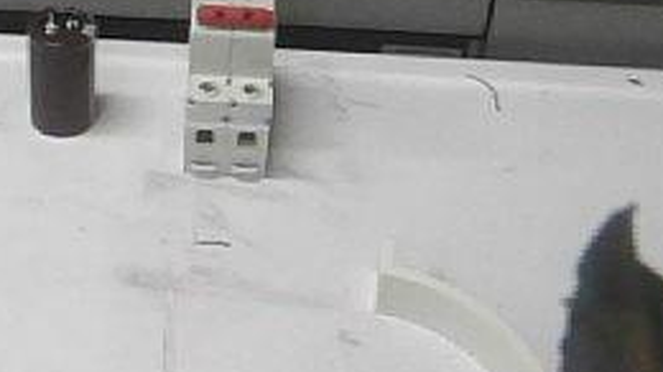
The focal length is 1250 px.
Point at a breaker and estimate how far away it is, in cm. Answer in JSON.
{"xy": [225, 126], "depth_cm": 51.9}
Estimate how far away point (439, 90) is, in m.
0.590
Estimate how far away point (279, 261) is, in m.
0.499
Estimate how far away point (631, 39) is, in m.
0.606
